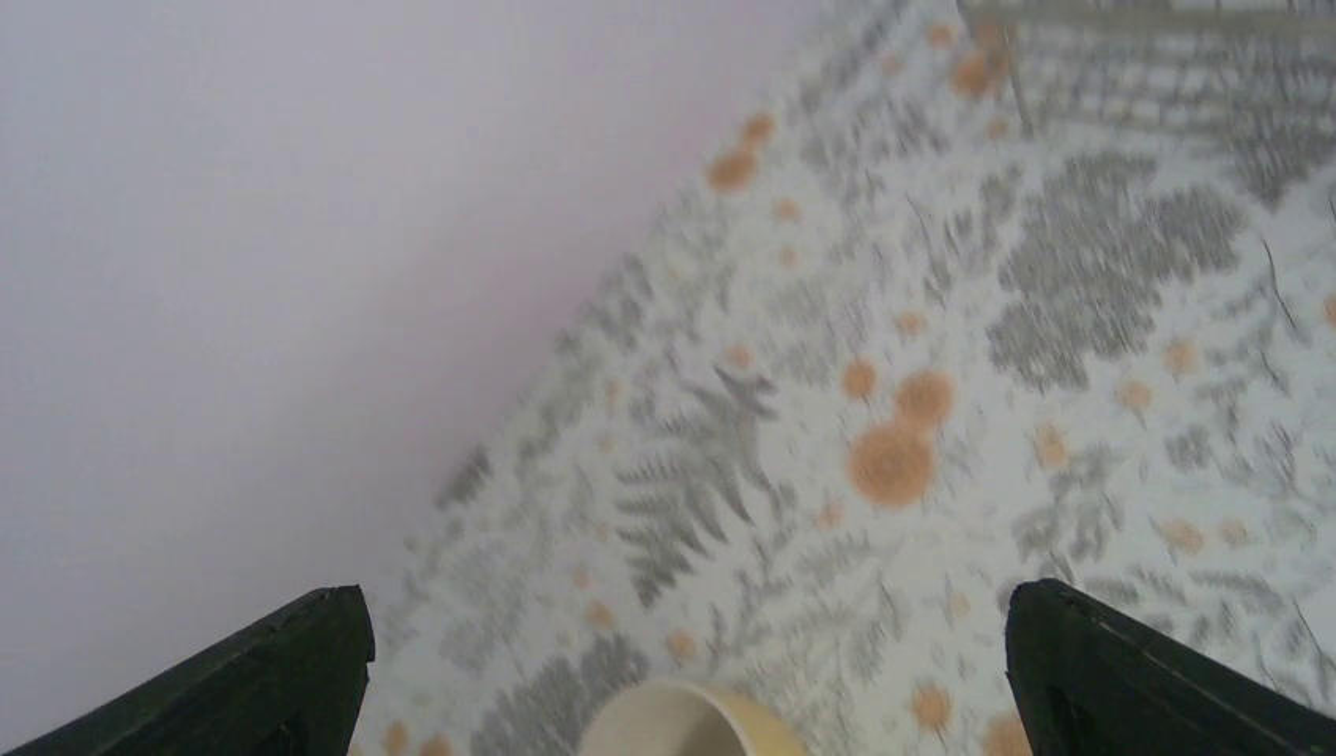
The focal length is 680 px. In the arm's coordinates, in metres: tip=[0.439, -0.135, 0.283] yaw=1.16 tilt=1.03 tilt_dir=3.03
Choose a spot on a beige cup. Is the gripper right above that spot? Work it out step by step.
Beige cup: pixel (670, 717)
Spot straight below the gripper: (949, 720)
Gap right in the picture ~ -0.098 m
Gap up in the picture ~ 0.000 m
Picture right, in the arm's axes = (cos(yaw), sin(yaw)) = (cos(1.16), sin(1.16)) = (0.399, 0.917)
Picture up, in the arm's axes = (-sin(yaw), cos(yaw)) = (-0.917, 0.399)
Move = gap right * picture right + gap up * picture up = -0.098 * (0.399, 0.917) + 0.000 * (-0.917, 0.399) = (-0.039, -0.090) m
Target = tip + move = (0.439, -0.135) + (-0.039, -0.090) = (0.400, -0.225) m
Length of the move = sqrt((-0.039)**2 + (-0.090)**2) = 0.098 m
Lined up (within 0.02 m)? 0.098 >= 0.02, so no
